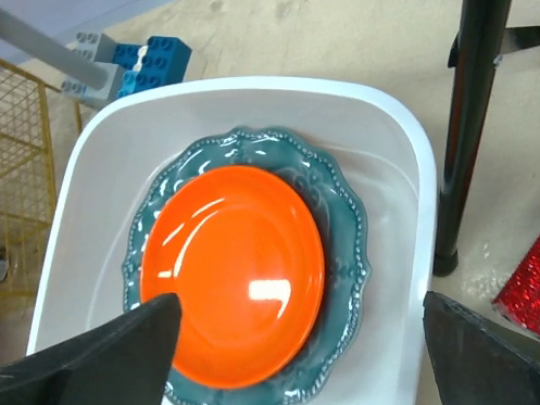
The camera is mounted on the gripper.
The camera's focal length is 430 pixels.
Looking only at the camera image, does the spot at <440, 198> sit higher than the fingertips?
yes
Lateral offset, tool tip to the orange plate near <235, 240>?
left by 4.6 cm
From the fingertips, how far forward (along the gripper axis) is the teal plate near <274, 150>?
about 16.0 cm
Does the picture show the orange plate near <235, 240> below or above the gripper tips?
above
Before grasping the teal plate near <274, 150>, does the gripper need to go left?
yes
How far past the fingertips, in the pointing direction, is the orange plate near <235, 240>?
about 11.7 cm
